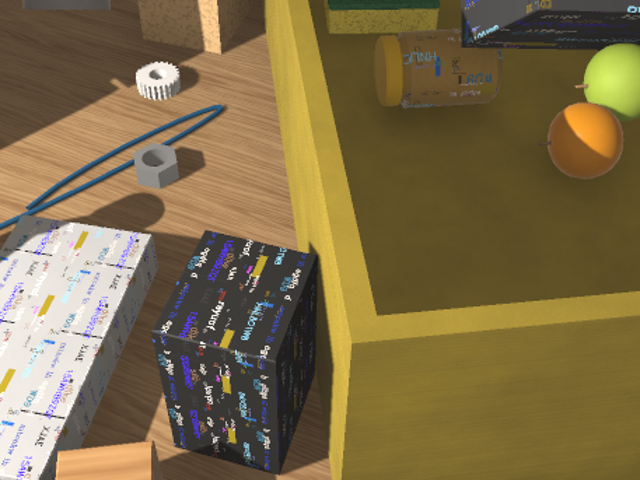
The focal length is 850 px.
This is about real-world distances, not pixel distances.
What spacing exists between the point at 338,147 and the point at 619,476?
255 millimetres

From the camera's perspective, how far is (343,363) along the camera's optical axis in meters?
0.40

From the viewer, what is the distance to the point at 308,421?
1.743 ft

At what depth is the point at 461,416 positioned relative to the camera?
1.385 feet

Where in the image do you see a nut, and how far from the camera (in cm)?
(153, 158), 68.1 cm

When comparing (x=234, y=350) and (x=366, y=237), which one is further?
(x=366, y=237)

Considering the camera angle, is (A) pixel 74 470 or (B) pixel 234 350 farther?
(A) pixel 74 470

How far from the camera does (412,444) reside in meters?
0.44

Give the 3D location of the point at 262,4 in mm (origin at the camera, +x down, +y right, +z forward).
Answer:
(-234, -57, 840)

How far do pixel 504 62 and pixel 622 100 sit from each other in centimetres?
15.8

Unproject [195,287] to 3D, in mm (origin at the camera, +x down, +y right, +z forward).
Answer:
(25, -66, 451)

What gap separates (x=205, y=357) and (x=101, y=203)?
0.860 ft

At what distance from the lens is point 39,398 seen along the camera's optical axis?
1.635 feet

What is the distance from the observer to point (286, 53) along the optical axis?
59.0 cm

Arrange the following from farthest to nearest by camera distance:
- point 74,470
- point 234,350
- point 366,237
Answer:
point 366,237 > point 74,470 > point 234,350

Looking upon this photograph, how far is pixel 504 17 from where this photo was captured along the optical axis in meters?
0.60

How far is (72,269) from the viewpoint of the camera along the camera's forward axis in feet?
1.85

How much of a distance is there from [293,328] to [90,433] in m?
0.17
